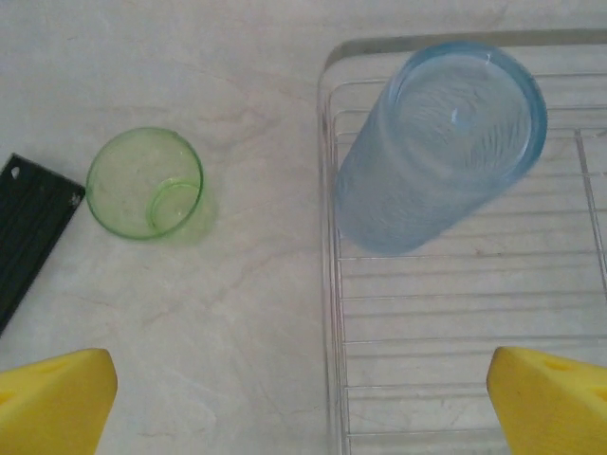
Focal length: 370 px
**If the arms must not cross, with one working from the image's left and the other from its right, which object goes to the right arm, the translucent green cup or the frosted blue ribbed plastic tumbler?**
The frosted blue ribbed plastic tumbler.

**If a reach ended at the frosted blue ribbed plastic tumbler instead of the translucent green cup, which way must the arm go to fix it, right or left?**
Left.

